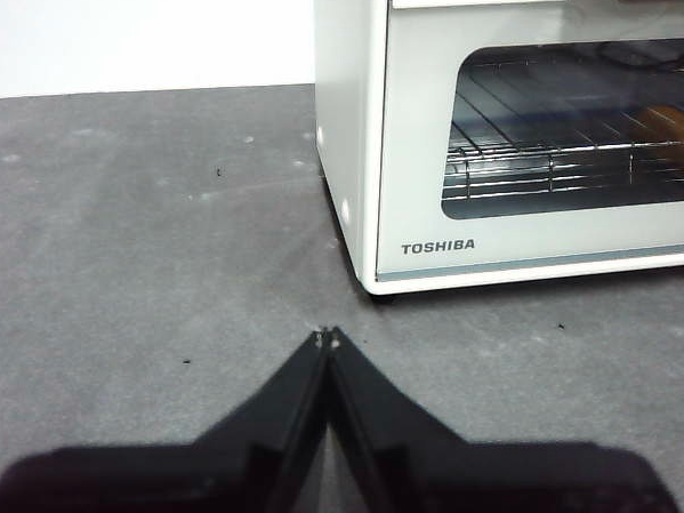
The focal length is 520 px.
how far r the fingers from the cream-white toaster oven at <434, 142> 15.1 centimeters
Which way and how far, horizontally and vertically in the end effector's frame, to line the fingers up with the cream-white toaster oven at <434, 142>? right 4.9 centimeters and up 2.8 centimeters
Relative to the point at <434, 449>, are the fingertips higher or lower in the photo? higher
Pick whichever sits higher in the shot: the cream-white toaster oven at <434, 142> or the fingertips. the cream-white toaster oven at <434, 142>
